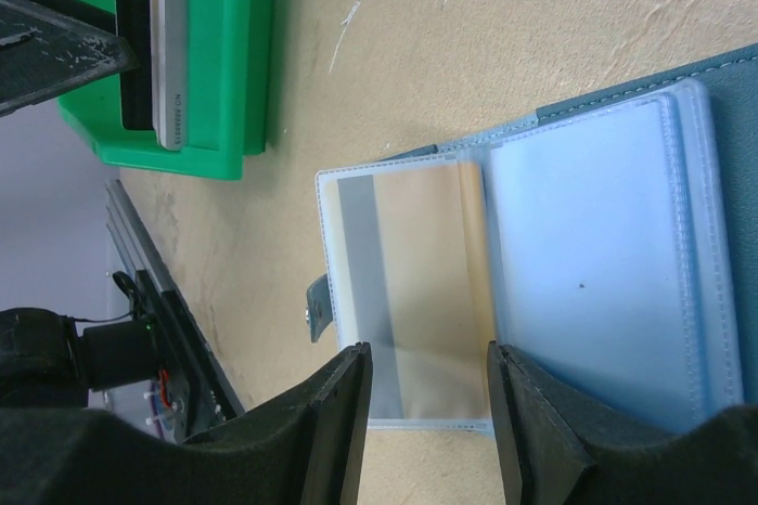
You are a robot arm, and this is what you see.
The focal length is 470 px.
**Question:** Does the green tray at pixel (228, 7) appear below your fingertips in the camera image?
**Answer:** No.

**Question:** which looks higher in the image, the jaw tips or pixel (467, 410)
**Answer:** In the image, the jaw tips appear higher than pixel (467, 410).

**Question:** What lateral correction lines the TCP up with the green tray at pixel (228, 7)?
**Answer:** Close to 0.096 metres to the left.

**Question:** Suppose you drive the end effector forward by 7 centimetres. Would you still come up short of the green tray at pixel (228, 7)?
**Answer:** yes

